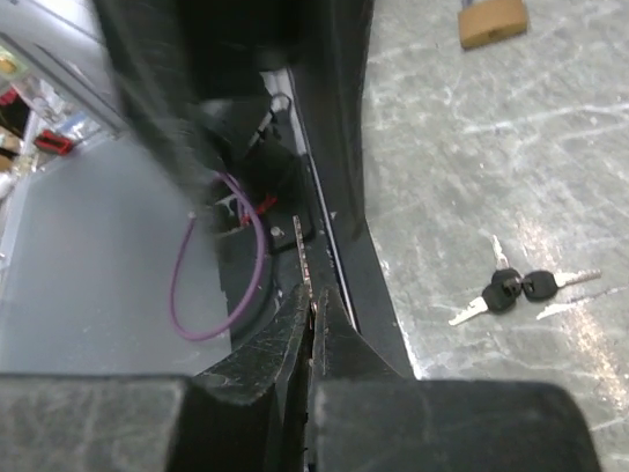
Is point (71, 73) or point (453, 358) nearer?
point (453, 358)

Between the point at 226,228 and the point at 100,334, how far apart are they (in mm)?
194

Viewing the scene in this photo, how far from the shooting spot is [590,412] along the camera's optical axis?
28.5cm

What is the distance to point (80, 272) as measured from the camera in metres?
0.608

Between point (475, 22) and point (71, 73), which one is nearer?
point (475, 22)

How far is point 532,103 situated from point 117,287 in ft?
1.643

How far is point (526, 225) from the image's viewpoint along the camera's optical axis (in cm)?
36.4

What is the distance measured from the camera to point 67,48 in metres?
0.397

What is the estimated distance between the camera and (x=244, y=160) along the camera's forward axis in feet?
1.482

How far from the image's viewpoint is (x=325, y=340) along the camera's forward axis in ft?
0.317

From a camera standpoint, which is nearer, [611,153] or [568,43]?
[611,153]

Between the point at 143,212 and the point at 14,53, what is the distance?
0.272 m

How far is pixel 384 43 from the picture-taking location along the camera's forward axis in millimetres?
556

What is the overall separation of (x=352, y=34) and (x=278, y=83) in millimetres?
486

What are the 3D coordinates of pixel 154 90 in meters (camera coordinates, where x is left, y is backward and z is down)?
(0.043, -0.124, -0.039)

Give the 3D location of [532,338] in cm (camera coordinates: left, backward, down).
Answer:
(-15.8, -32.2, 7.4)

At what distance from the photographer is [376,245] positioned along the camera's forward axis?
1.383 feet

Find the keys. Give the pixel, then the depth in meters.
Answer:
(510, 289), 0.337 meters
